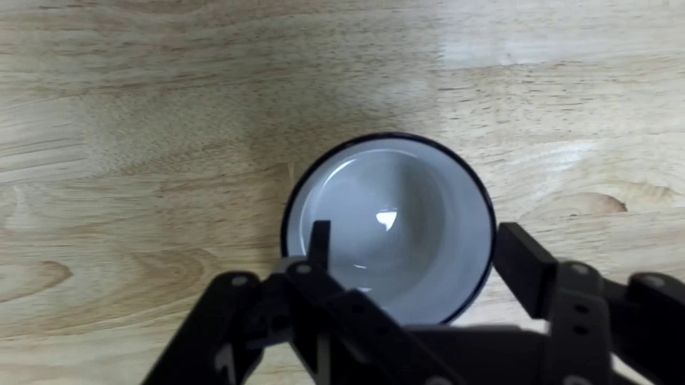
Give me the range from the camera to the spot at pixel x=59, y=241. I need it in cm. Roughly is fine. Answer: 25
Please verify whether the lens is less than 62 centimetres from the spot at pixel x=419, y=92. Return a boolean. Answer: true
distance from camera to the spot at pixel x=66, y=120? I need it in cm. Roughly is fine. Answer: 24
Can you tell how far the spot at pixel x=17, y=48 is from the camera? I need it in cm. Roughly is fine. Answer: 24
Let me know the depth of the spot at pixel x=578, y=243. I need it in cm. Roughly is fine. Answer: 27
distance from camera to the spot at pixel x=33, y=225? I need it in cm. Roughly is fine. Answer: 25
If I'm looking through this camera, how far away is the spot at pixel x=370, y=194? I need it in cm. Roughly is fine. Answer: 24
